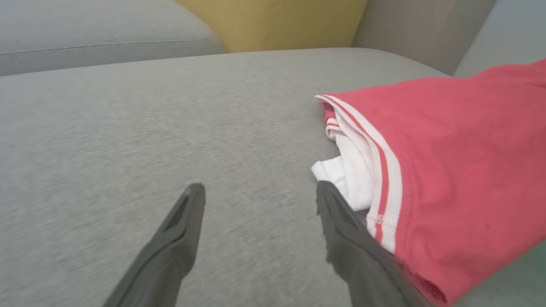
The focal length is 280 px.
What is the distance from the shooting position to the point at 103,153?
0.167 metres

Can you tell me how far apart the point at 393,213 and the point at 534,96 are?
0.135 metres

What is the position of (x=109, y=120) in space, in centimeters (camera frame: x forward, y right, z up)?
(19.4, -11.5, 2.3)

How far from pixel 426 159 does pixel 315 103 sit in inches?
5.09

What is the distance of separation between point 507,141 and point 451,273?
0.092m

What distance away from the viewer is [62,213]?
0.426 feet

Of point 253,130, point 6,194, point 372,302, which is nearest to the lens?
point 372,302

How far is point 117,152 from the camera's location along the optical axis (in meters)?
0.170

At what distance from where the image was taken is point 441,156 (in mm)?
175

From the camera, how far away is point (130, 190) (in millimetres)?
149

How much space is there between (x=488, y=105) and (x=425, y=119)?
41 mm

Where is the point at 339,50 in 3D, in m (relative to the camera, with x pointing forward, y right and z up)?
(0.526, 0.120, 0.187)

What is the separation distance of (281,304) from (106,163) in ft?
0.409

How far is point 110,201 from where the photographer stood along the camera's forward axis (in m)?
0.141

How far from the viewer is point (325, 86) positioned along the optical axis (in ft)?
1.068

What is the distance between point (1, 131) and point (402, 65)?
20.68 inches

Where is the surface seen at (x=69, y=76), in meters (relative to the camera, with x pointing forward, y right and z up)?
(0.238, -0.178, 0.068)

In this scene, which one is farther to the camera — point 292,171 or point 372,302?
point 292,171

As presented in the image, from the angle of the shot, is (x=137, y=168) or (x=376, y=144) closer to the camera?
(x=137, y=168)

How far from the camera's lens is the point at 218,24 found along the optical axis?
614 mm

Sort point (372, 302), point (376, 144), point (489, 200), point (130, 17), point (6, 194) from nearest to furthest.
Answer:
1. point (372, 302)
2. point (6, 194)
3. point (489, 200)
4. point (376, 144)
5. point (130, 17)

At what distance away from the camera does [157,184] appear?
0.157 meters

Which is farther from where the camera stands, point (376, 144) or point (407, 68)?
point (407, 68)
